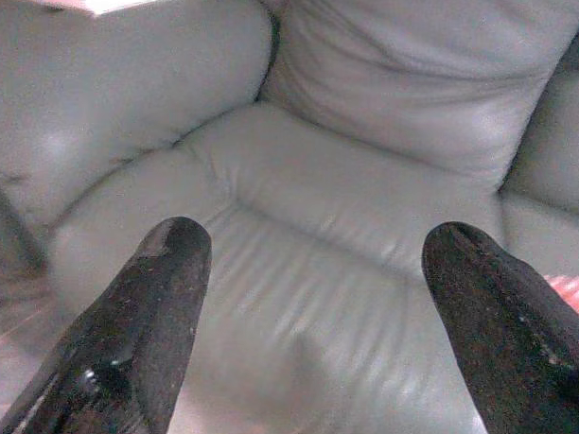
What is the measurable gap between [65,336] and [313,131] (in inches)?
29.31

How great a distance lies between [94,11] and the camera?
61.4 cm

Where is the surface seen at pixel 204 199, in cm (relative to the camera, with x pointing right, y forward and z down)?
(-12.5, 57.0, -2.6)

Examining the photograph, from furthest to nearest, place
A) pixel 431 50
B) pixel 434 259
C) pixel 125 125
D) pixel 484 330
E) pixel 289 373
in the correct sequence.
pixel 431 50
pixel 125 125
pixel 289 373
pixel 434 259
pixel 484 330

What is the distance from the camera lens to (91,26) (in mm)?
595

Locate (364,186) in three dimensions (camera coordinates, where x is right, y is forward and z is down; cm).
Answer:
(12.8, 65.3, -5.1)

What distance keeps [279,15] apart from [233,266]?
60.1 cm

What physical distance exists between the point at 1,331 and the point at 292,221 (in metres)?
0.773

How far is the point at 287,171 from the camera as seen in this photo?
65.3 centimetres

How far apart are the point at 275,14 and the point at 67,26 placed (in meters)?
0.426

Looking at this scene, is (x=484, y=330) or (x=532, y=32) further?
(x=532, y=32)

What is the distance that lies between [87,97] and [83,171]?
10.1 centimetres

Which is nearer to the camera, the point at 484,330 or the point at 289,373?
the point at 484,330

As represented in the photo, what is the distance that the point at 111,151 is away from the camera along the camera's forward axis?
547 mm

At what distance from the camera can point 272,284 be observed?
1.589ft

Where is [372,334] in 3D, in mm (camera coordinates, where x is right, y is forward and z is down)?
(97, 449, 137)

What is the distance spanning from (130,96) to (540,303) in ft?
1.992

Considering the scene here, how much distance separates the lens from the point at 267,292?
1.559 feet

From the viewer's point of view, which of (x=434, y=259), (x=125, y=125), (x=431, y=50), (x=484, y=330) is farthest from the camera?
(x=431, y=50)

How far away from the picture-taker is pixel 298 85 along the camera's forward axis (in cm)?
78.7

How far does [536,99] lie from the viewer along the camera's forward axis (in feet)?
2.374

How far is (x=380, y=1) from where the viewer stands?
0.668 metres

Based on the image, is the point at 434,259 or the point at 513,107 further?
the point at 513,107
